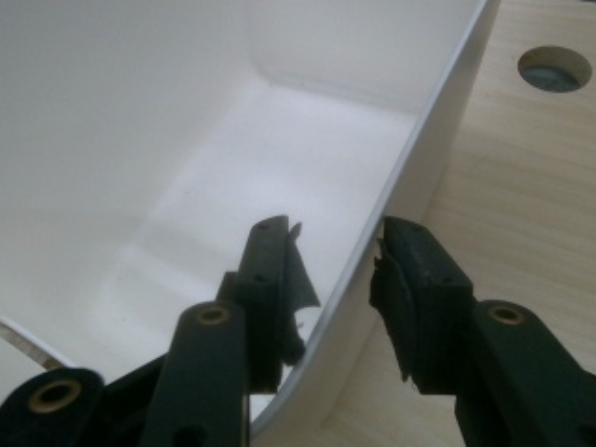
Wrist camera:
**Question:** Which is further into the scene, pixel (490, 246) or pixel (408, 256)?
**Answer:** My answer is pixel (490, 246).

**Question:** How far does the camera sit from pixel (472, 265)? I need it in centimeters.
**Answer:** Looks like 23.4 cm.

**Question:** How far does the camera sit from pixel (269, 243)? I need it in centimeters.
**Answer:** 8.9 cm.

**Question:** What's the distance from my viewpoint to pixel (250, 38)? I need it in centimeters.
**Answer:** Roughly 30.3 cm from the viewpoint.

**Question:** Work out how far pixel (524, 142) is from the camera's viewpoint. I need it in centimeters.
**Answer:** 26.7 cm.

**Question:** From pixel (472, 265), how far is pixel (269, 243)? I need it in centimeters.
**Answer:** 18.1 cm

